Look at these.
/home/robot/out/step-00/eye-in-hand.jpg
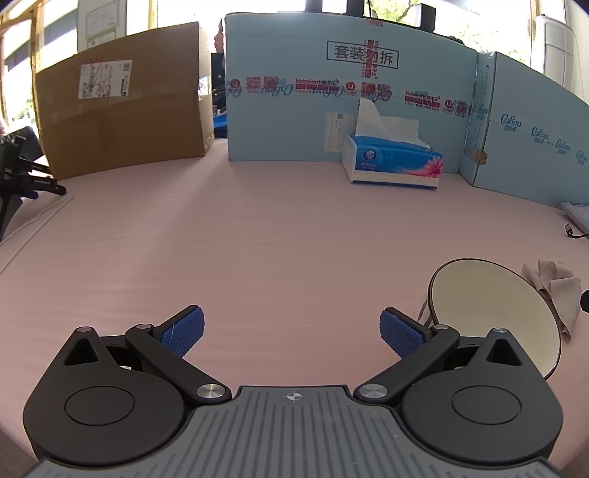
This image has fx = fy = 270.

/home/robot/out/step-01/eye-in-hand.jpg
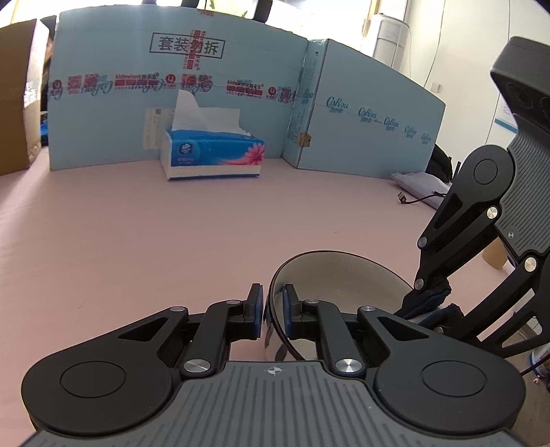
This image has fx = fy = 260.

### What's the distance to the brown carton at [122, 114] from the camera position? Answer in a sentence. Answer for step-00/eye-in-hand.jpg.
The camera sees the brown carton at [122, 114] at a depth of 43.8 cm.

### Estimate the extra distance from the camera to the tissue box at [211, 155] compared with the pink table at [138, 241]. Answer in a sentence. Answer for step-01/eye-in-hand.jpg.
Compared with the pink table at [138, 241], the tissue box at [211, 155] is farther from the lens by 13.6 cm.

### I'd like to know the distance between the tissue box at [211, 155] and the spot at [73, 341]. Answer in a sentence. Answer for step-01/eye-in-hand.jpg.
Measured in 3D, the distance from the tissue box at [211, 155] to the spot at [73, 341] is 31.2 cm.

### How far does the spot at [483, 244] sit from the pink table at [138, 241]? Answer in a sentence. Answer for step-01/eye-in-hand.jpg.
Measured point to point, the pink table at [138, 241] and the spot at [483, 244] are 28.4 cm apart.

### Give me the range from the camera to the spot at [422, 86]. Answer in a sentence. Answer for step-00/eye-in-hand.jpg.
The image puts the spot at [422, 86] at a depth of 41.2 cm.

